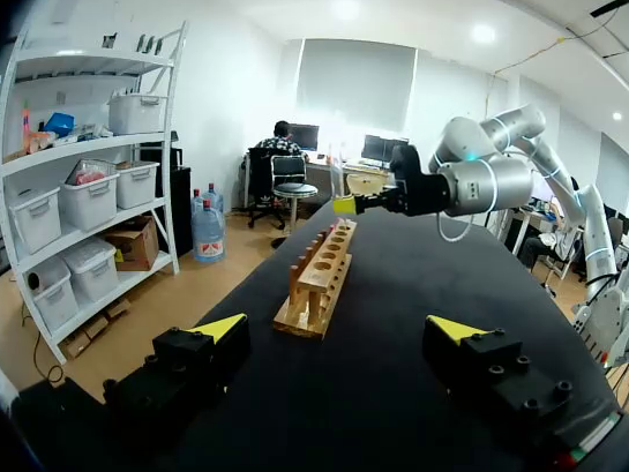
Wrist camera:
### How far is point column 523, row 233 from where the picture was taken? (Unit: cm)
Approx. 186.2 cm

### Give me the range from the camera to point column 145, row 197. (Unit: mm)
Approx. 1198 mm

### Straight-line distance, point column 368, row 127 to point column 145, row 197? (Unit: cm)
Approx. 252.7 cm

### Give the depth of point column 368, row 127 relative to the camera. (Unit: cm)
Approx. 273.0 cm

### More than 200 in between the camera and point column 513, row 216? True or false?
False

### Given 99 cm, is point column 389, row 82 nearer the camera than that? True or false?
False

